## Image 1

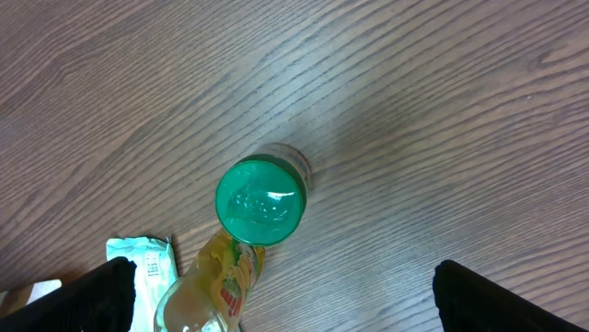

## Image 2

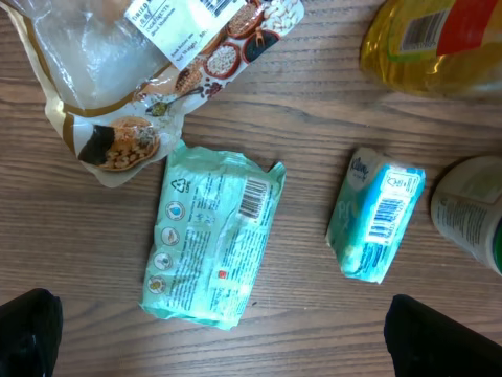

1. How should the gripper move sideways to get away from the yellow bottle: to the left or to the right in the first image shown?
right
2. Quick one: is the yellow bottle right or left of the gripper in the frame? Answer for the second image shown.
right
